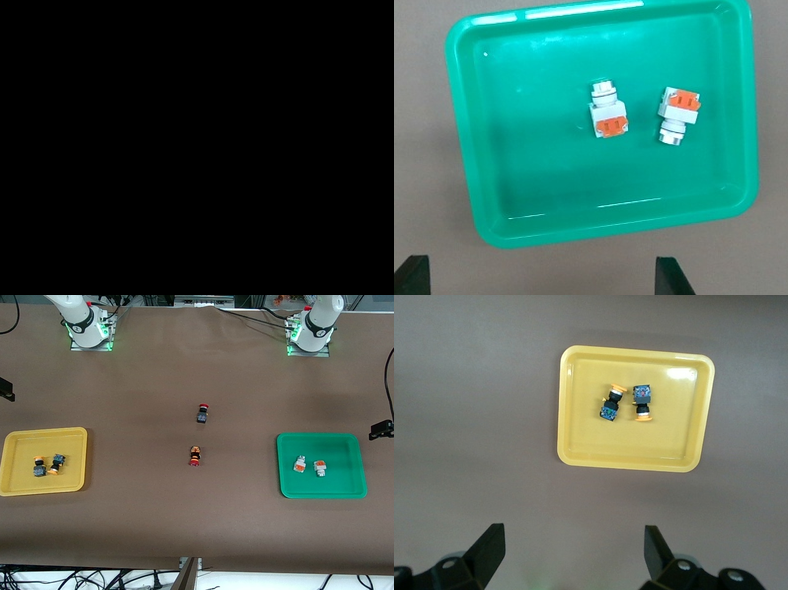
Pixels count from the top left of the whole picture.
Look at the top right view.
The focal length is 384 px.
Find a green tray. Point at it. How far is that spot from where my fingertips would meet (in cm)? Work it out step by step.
Where the fingertips would meet: at (543, 265), depth ≈ 16.4 cm
Green tray: at (505, 195), depth ≈ 45.6 cm
Forward = object depth - fingertip depth = 45.6 - 16.4 = 29.2 cm
Right of the fingertips ≈ -6.3 cm
Down from the fingertips ≈ 2.7 cm
Total distance = sqrt(forward^2 + right^2 + down^2) = sqrt(29.2^2 + (-6.3)^2 + 2.7^2) = 30.0 cm
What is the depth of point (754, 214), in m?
0.480
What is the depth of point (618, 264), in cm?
47.9
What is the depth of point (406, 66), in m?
0.427
